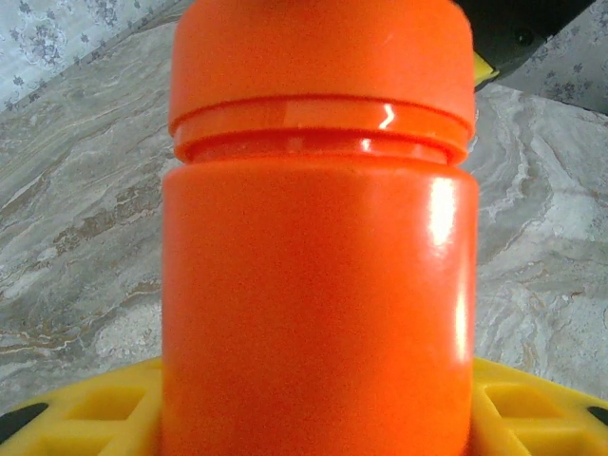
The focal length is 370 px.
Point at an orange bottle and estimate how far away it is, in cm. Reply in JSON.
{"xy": [321, 204], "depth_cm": 4.8}
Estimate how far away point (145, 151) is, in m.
0.430
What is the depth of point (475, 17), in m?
0.120
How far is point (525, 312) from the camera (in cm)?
33.4
